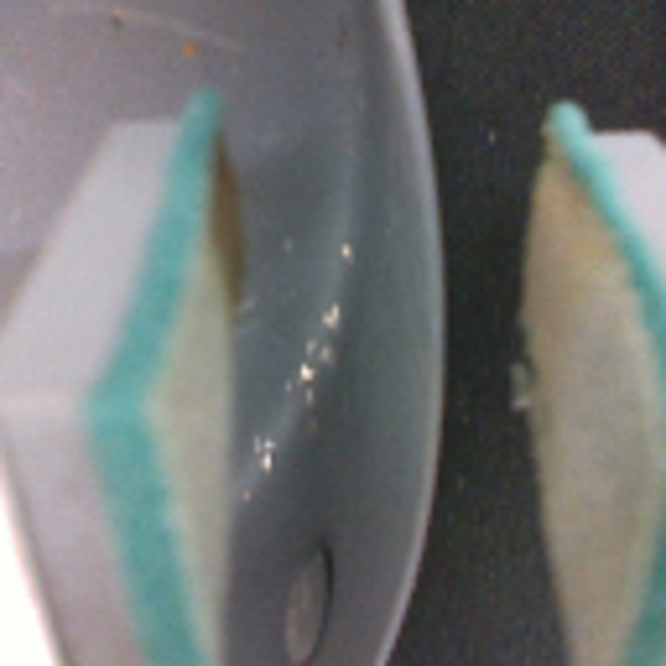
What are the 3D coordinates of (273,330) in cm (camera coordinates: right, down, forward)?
(-0.8, -0.1, 8.1)

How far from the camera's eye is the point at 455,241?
0.262 feet

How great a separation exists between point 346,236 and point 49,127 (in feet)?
0.12

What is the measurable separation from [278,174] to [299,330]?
15 millimetres

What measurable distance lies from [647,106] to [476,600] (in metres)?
0.06

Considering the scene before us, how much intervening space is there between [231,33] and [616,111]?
44 millimetres

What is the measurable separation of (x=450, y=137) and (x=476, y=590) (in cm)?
5.8

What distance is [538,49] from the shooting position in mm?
71

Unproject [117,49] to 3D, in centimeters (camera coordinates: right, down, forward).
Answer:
(-2.3, -2.3, 6.9)

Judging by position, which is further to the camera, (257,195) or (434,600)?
(434,600)

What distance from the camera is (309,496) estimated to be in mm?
79

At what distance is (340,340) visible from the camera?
3.07 inches

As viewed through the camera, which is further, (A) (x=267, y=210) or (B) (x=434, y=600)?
(B) (x=434, y=600)

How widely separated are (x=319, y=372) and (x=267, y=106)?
26 mm

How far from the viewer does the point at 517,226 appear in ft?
0.26

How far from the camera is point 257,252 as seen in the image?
77 millimetres

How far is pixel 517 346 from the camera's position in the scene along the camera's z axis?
0.09 meters

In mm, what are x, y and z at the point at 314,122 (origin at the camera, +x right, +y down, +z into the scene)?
(-2, -18, 71)

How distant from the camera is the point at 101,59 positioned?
0.07 metres

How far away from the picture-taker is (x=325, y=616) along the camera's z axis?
6.3cm
